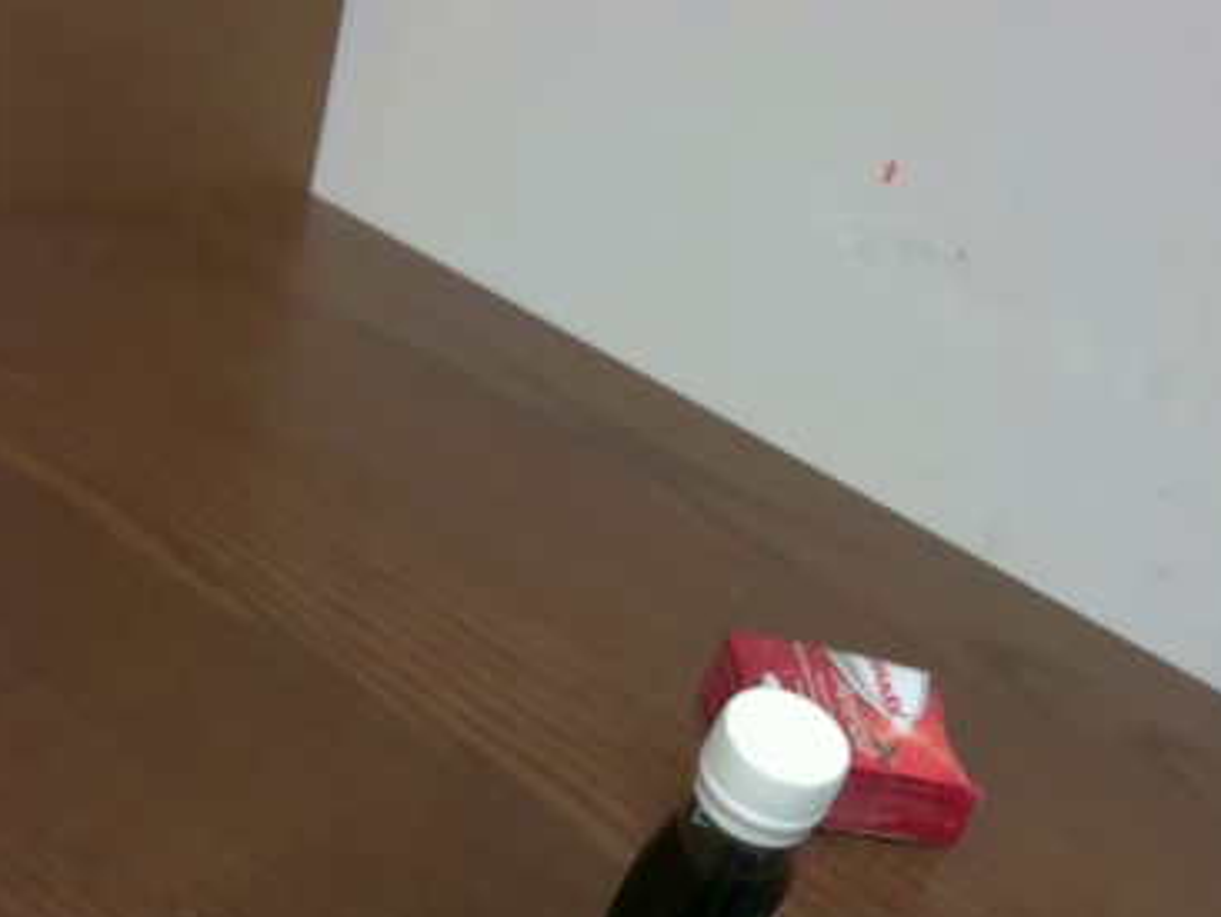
Measure the width of the white cap from the image. [centimeters] Answer: 2.9
Nearer to camera: the red box, or the white cap? Answer: white cap
What's the 3D distance the dark bottle at pixel 705,888 to the red box at pixel 912,795 (centimeters)? Answer: 16.2
